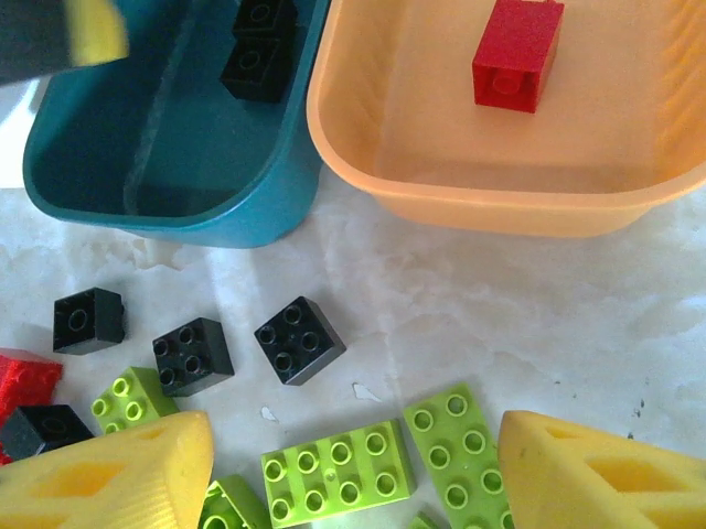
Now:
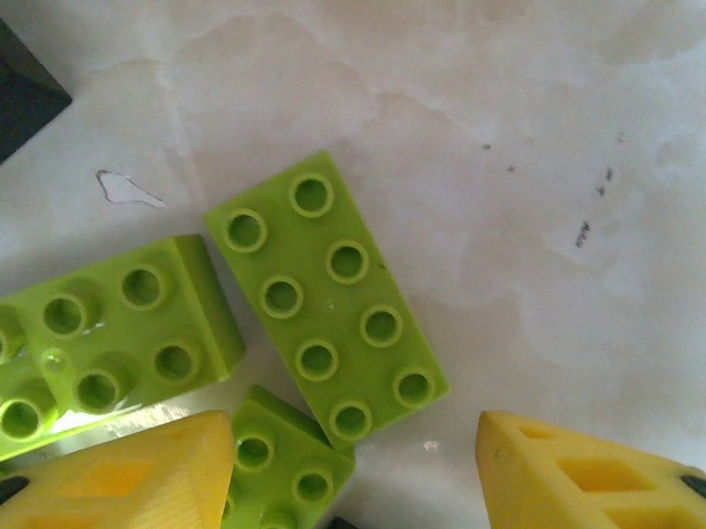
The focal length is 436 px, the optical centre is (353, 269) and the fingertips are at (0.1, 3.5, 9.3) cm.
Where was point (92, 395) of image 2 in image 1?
[346, 494]
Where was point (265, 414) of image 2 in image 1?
[426, 526]
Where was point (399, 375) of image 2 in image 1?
[503, 514]
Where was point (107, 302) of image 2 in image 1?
[359, 449]
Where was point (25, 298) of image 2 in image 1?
[323, 442]
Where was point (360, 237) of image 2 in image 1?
[481, 429]
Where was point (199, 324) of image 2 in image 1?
[398, 466]
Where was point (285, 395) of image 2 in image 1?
[437, 518]
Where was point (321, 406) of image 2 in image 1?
[457, 525]
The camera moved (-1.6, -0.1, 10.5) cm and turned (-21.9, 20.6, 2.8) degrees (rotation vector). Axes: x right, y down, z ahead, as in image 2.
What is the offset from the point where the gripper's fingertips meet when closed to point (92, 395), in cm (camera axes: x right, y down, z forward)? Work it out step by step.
Match in image 1: (346, 494)
Lens distortion: small
Without the rotation = (346, 494) rotated by (21.9, -20.6, -2.8) degrees = (197, 320)
Disparity in x = 197 - 92 = 105 px
Pixels from centre = 197 - 353 = -156 px
Depth = (focal length · move right - pixels from centre · move ahead) / disparity = (436 · (-1.6) - (-156) · 10.5) / 105 = (-697.6 - (-1638)) / 105 = 940.4 / 105 = 9.0 cm
Right of the camera = (x - centre x) · depth / focal length = (92 - 353) · 9.0 / 436 = -5.4 cm
Down from the camera = (y - centre y) · depth / focal length = (395 - 269) · 9.0 / 436 = 2.6 cm
Offset = (right, down, depth) - fingertips = (-5.4, 2.6, 9.0) - (0.1, 3.5, 9.3) = (-5.5, -0.9, -0.3) cm
Between the fingers? no
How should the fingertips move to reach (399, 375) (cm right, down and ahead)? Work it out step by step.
Match in image 1: (503, 514)
Lens distortion: small
Without the rotation = (503, 514) rotated by (21.9, -20.6, -2.8) degrees = (338, 315)
Disparity in x = 338 - 399 = -61 px
Pixels from centre = 338 - 353 = -15 px
Depth = (focal length · move right - pixels from centre · move ahead) / disparity = (436 · (-1.6) - (-15) · 10.5) / (-61) = (-697.6 - (-157.5)) / (-61) = -540.1 / (-61) = 8.9 cm
Right of the camera = (x - centre x) · depth / focal length = (399 - 353) · 8.9 / 436 = 0.9 cm
Down from the camera = (y - centre y) · depth / focal length = (375 - 269) · 8.9 / 436 = 2.2 cm
Offset = (right, down, depth) - fingertips = (0.9, 2.2, 8.9) - (0.1, 3.5, 9.3) = (0.8, -1.3, -0.4) cm
Between the fingers? maybe
